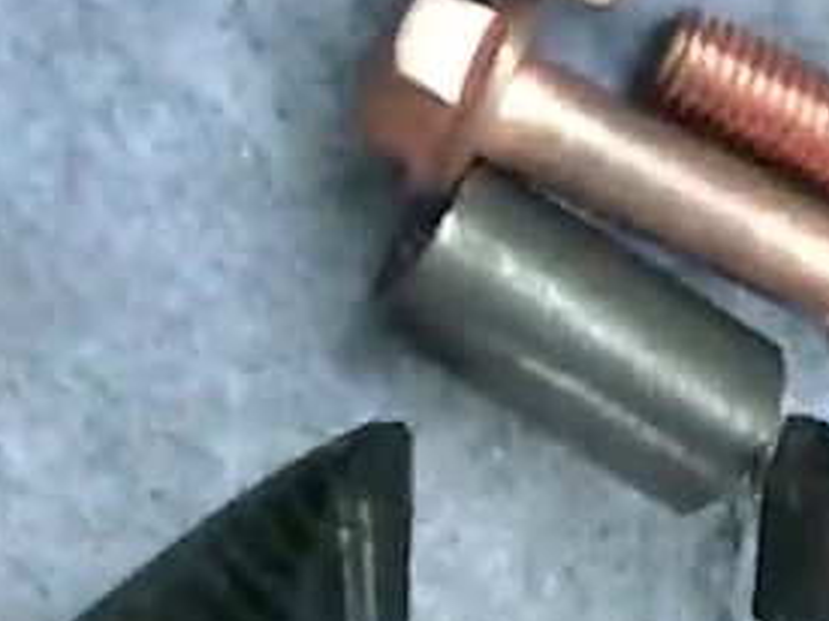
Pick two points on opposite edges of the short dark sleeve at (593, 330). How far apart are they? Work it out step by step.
True size ≈ 1.8 cm
Endpoints: (535, 423), (640, 258)
Apparent size = sqrt((640 - 535)^2 + (423 - 258)^2) = 196 px
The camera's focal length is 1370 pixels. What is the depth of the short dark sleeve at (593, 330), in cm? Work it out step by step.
Depth = focal length * true size / apparent size = 1370 * 1.8 / 196 = 12.6 cm
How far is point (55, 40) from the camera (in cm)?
13.1
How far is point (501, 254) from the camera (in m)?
0.12
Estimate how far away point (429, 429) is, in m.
0.14
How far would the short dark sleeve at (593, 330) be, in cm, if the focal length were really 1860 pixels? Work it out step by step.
Depth = focal length * true size / apparent size = 1860 * 1.8 / 196 = 17.1 cm
